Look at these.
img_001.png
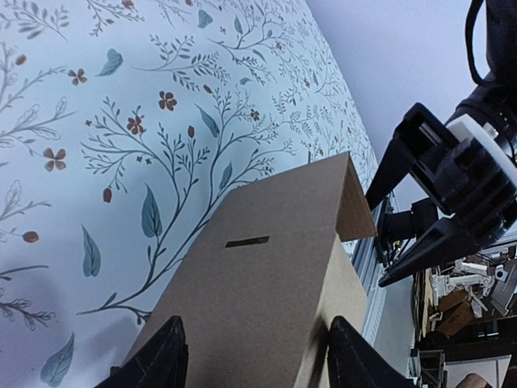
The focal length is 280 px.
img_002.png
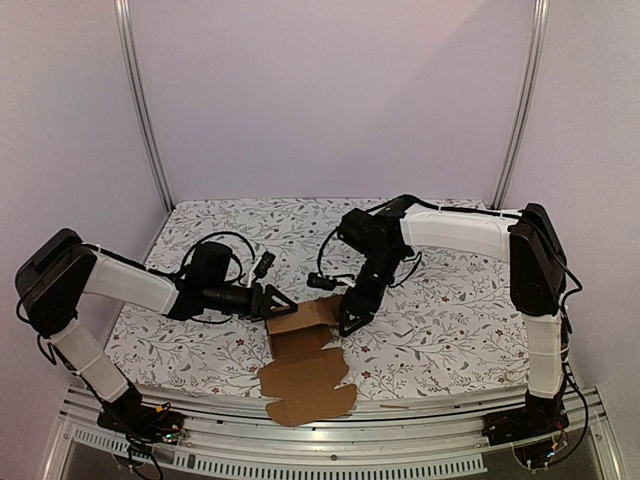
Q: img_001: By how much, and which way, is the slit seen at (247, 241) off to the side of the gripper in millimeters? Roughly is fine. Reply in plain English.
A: 5 mm left, approximately.
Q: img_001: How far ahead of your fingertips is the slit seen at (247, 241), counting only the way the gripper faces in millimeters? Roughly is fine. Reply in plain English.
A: 59 mm more.
